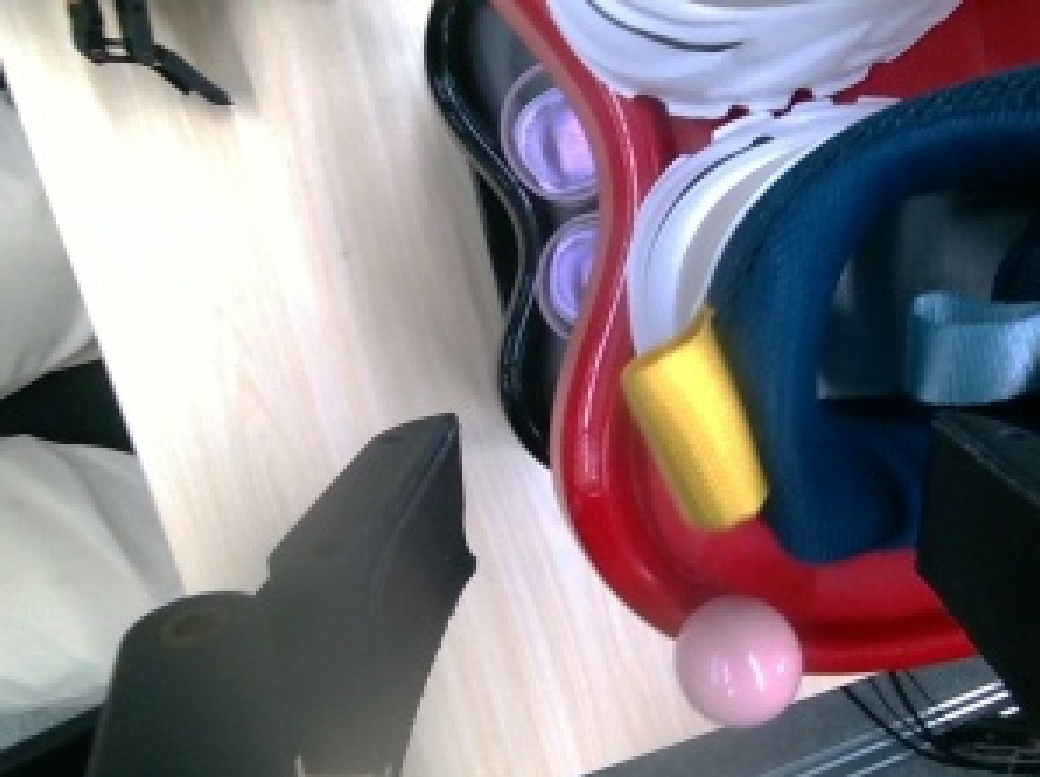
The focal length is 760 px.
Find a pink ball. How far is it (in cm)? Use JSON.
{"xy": [737, 659], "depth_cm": 17.6}
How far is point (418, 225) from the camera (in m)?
0.472
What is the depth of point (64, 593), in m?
0.525
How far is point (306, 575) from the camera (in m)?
0.071
